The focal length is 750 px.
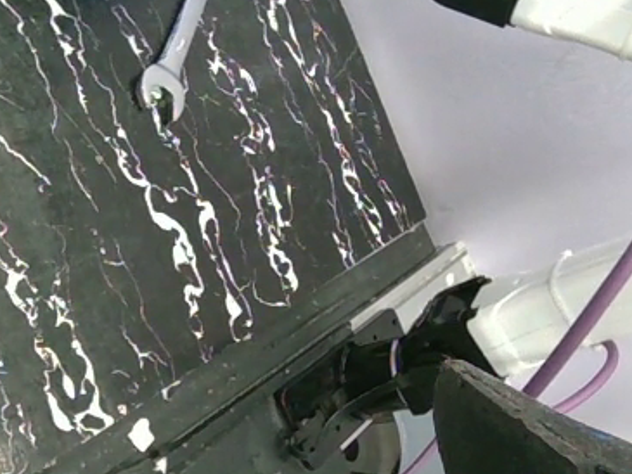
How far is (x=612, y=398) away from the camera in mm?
856

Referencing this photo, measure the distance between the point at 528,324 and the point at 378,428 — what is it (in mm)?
199

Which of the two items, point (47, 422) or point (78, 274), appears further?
point (78, 274)

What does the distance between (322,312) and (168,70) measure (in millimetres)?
246

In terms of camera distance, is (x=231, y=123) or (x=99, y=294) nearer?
(x=99, y=294)

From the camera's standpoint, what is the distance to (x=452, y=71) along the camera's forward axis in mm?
831

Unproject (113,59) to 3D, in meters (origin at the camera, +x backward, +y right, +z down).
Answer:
(-0.546, -0.150, -0.131)

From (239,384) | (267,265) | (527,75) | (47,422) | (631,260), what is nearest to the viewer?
(47,422)

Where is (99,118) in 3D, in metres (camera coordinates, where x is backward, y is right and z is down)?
(-0.520, -0.153, -0.084)

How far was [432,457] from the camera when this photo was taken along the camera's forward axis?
739 millimetres

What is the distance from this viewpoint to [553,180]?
81.8 cm

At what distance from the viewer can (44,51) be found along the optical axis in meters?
0.496

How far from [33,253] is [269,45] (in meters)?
0.347

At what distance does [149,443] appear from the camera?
0.481m

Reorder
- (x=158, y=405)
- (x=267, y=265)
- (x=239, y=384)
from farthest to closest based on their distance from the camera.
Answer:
(x=267, y=265)
(x=239, y=384)
(x=158, y=405)

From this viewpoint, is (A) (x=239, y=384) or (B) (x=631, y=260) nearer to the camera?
(B) (x=631, y=260)

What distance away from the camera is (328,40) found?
31.22 inches

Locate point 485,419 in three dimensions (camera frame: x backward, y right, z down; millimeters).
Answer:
(-124, 27, 30)

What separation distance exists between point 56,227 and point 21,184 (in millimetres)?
35

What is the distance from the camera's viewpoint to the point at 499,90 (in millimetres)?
815

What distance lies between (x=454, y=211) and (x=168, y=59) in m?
0.418

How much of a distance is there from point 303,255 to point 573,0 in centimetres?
31.5

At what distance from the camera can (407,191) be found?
2.771 ft
